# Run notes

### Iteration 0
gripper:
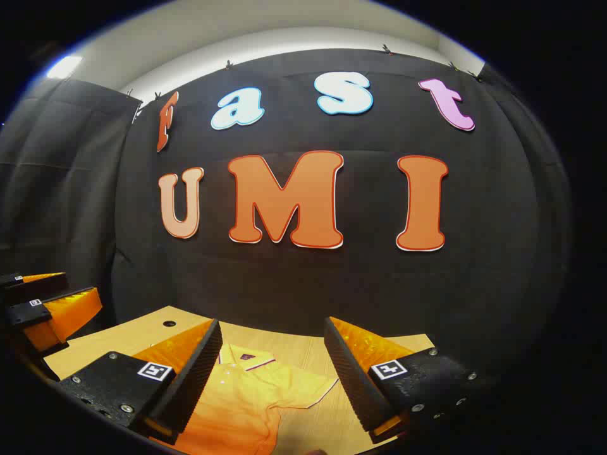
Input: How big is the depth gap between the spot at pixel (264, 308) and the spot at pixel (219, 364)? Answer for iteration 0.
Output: Around 24.9 cm.

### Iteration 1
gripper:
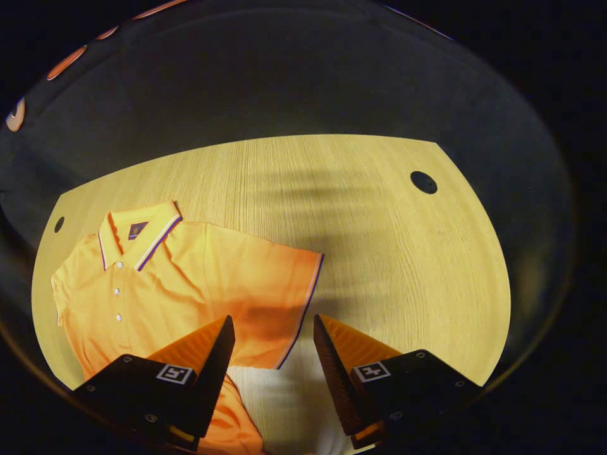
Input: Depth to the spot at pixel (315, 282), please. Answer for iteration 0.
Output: Around 59.1 cm.
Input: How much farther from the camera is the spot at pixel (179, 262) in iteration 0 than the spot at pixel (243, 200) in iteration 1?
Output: 41.4 cm.
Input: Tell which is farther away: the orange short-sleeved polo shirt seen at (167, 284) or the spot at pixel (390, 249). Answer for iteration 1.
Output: The spot at pixel (390, 249).
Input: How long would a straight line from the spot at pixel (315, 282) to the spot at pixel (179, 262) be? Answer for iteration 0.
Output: Around 53.2 cm.
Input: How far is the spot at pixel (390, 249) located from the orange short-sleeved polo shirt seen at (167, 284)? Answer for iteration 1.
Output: Around 27.3 cm.
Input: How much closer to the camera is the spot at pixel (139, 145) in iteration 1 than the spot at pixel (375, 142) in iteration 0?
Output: 24.2 cm.
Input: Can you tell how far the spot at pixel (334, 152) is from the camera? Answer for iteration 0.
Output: Around 53.0 cm.
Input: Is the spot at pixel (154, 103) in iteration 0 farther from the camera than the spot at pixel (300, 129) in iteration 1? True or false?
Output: True.
